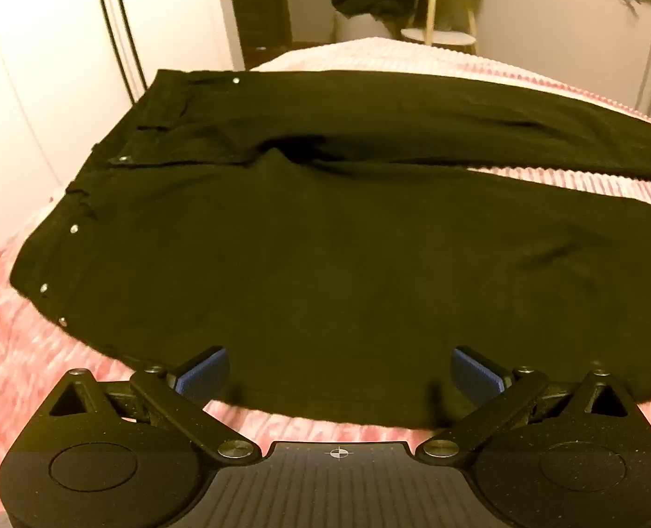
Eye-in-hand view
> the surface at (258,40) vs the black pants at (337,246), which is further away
surface at (258,40)
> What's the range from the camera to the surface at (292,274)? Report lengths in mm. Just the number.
236
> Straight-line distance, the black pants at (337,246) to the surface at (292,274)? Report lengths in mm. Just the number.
38
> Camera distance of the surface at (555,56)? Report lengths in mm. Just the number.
1346
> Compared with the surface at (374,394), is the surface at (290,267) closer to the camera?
No
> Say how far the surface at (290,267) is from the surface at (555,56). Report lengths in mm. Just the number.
2032
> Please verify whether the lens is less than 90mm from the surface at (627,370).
No
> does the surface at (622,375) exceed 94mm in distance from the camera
Yes
